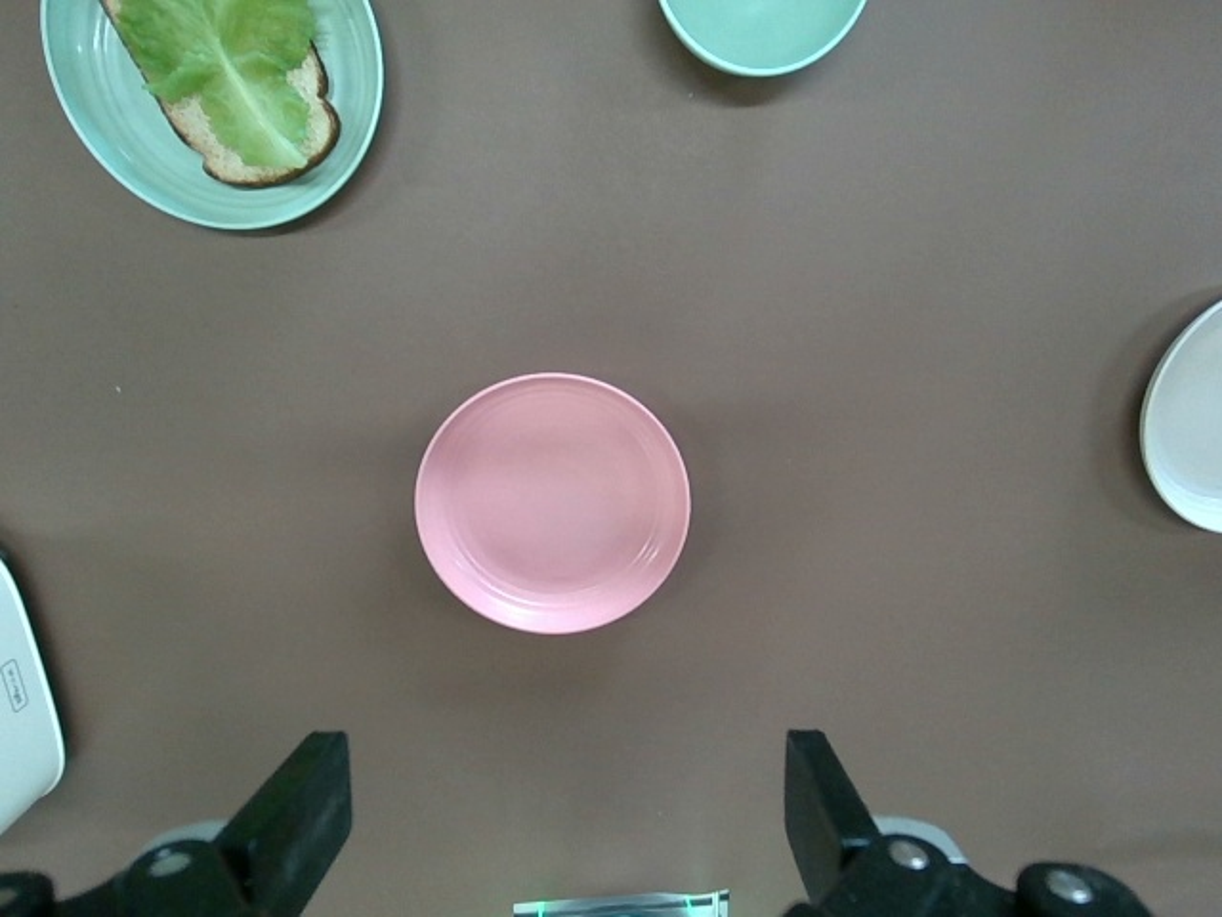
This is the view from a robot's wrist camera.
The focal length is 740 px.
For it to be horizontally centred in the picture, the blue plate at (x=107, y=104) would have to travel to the right.
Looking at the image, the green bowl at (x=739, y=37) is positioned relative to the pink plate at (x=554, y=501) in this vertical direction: up.
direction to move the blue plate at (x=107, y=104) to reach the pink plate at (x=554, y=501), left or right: right
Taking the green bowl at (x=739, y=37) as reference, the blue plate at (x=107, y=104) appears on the left side in the photo.
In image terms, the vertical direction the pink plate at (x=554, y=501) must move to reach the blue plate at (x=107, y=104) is up.
